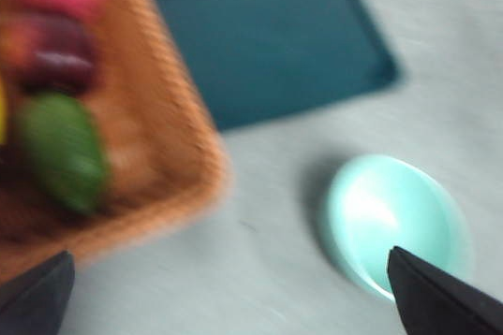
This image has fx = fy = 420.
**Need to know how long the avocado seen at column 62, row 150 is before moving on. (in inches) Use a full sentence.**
Lengthwise, the avocado seen at column 62, row 150 comes in at around 3.6 in.

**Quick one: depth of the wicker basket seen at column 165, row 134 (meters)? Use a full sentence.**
The distance between the lens and the wicker basket seen at column 165, row 134 is 0.340 m.

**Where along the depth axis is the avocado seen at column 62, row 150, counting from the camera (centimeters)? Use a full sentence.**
The avocado seen at column 62, row 150 has a depth from the camera of 27.8 cm.

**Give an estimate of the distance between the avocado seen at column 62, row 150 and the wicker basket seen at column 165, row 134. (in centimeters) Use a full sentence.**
The avocado seen at column 62, row 150 and the wicker basket seen at column 165, row 134 are 8.6 cm apart.

